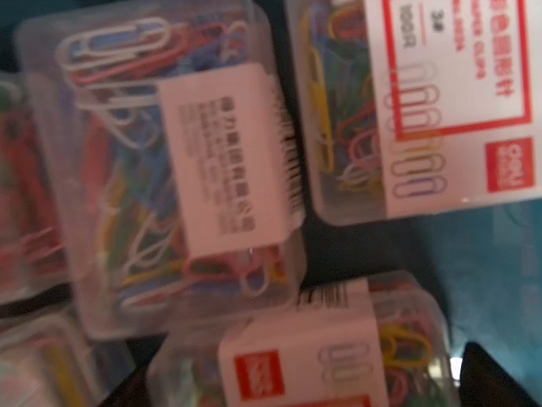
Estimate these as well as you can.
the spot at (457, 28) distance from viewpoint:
0.06 meters
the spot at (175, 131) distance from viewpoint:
0.07 meters
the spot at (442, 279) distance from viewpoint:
0.10 meters
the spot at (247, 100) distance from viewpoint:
0.07 meters
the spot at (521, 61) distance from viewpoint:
0.06 meters
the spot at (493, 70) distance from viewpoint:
0.06 meters
